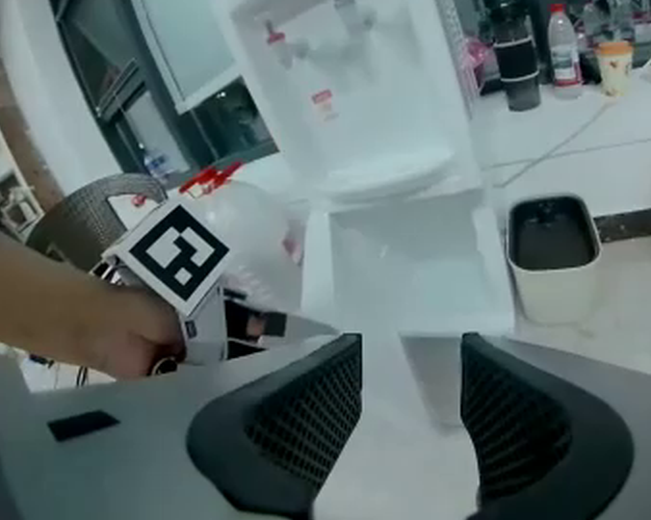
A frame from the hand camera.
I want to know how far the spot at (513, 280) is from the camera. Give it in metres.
approximately 0.527 m
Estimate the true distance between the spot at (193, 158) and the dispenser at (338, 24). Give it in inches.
approximately 55.2 in
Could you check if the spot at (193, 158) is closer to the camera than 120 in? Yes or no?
yes
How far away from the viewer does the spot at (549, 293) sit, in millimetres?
approximately 445 mm
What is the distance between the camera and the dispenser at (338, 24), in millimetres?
approximately 301 mm
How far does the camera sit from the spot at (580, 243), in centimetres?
approximately 45.9 cm
